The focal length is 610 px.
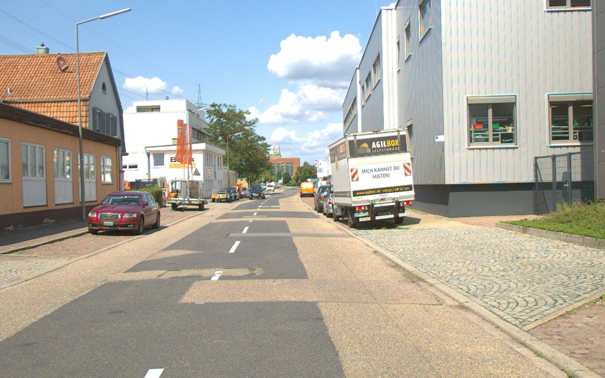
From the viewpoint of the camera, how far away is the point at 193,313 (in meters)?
7.21

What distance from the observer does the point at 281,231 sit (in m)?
20.4

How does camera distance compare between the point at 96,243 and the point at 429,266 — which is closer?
the point at 429,266

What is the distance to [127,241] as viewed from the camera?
760 inches

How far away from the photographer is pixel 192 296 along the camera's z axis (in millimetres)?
8445

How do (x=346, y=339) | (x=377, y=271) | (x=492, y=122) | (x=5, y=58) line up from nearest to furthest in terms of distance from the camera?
(x=346, y=339) → (x=377, y=271) → (x=492, y=122) → (x=5, y=58)

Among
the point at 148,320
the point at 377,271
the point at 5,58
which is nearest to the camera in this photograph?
the point at 148,320

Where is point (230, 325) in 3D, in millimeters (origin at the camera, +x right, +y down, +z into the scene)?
(-790, 1423, 6634)

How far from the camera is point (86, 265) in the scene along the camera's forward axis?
42.7ft

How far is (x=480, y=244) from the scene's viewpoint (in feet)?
46.9

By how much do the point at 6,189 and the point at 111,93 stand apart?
81.9ft

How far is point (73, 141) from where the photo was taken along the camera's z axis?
2630 centimetres

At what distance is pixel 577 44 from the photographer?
22.9 m

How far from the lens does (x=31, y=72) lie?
40007 mm

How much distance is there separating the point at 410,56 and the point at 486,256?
19.8 metres

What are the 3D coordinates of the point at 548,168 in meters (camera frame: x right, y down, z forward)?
(9.27, -0.72, 22.98)

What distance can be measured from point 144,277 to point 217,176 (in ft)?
228

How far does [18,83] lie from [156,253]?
29196 millimetres

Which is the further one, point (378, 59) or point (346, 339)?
point (378, 59)

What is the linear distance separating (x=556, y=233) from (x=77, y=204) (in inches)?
792

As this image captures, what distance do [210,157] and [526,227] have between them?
204ft

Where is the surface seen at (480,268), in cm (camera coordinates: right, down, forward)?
(314, 134, 1079)

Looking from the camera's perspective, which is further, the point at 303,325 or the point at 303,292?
the point at 303,292
